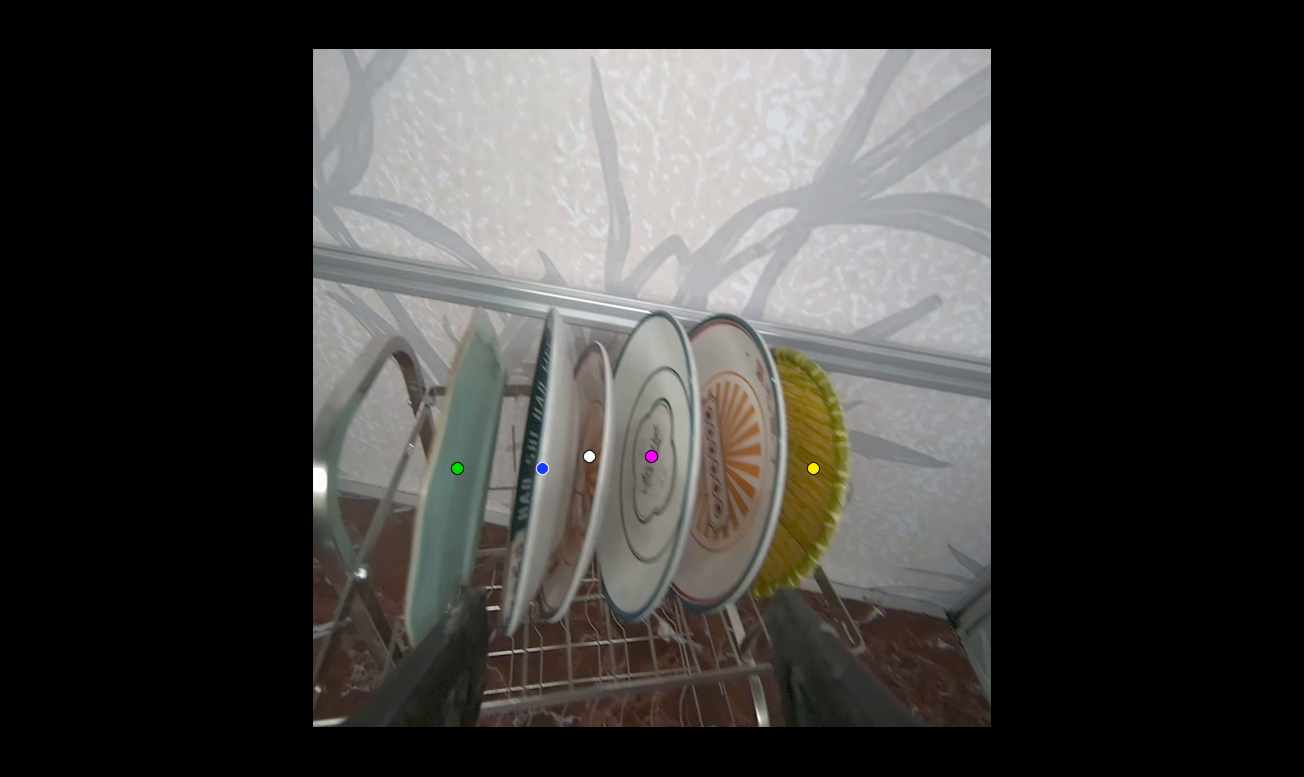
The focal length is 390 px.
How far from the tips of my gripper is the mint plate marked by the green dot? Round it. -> 5 inches
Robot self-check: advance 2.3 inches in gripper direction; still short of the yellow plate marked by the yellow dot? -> yes
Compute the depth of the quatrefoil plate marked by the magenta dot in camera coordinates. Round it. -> 11 inches
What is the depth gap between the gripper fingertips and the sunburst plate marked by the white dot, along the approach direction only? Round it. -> 5 inches
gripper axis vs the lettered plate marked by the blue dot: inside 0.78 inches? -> no
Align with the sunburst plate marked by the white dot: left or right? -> left
